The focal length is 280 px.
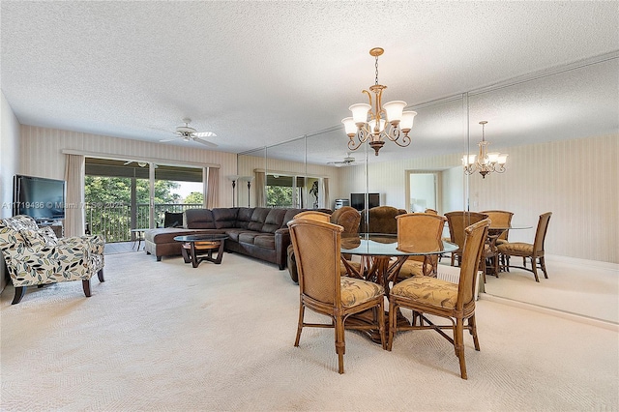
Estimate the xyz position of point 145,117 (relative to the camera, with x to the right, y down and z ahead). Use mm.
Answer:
(-2633, -1421, 4453)

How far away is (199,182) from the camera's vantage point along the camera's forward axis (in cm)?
754

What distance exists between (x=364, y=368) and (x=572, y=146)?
3.04 meters

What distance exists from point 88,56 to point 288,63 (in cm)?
187

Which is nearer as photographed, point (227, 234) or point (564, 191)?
point (564, 191)

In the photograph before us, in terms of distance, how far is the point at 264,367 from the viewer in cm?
176

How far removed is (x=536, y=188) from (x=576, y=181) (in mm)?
322

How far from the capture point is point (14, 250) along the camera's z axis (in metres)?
2.76

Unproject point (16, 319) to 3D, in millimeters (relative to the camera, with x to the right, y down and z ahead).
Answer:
(-2592, 1007, 2457)

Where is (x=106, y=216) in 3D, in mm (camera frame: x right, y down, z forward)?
(-5078, 254, 6949)

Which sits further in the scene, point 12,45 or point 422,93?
point 422,93

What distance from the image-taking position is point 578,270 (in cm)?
287

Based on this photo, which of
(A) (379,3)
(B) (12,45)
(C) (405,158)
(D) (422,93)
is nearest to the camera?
(A) (379,3)

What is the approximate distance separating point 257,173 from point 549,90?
597cm

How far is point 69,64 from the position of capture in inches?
107

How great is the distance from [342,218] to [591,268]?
258 centimetres

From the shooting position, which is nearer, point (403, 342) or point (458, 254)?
point (403, 342)

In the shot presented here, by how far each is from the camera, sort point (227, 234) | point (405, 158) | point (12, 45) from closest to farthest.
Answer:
point (12, 45) < point (405, 158) < point (227, 234)

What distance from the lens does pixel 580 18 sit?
2014 millimetres

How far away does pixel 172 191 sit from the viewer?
23.6 ft

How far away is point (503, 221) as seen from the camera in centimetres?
320

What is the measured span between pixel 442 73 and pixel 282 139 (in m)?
3.77

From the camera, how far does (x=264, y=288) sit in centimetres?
339
